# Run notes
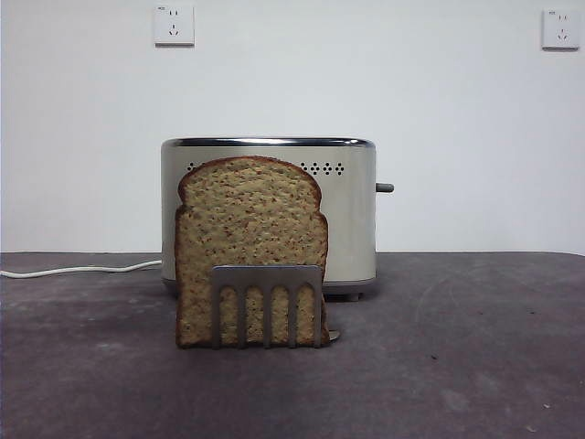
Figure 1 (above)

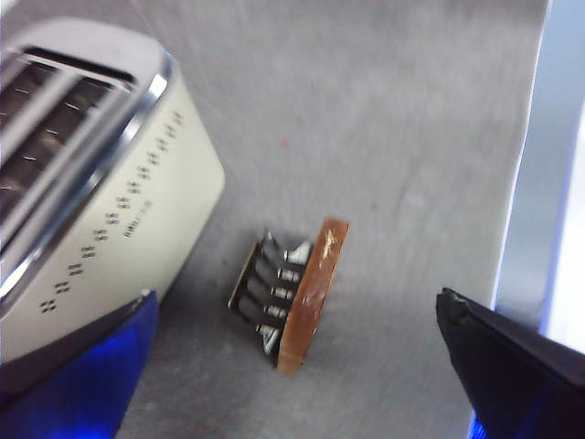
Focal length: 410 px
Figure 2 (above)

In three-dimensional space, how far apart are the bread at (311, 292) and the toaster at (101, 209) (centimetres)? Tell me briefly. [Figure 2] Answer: My estimate is 15.1cm.
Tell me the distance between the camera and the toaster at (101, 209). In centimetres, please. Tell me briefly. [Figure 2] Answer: Maybe 28.0cm.
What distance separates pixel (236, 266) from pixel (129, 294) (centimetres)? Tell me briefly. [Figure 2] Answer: 11.3cm or so.
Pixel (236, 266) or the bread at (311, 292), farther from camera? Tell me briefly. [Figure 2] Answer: I think pixel (236, 266).
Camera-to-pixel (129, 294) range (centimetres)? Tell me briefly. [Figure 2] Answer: Roughly 34.1cm from the viewpoint.
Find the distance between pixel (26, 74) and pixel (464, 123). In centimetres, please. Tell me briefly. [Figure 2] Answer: Around 43.1cm.
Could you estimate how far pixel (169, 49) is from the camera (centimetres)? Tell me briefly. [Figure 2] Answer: 58.4cm from the camera.
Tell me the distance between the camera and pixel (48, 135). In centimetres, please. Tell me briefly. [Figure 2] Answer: Its depth is about 29.8cm.
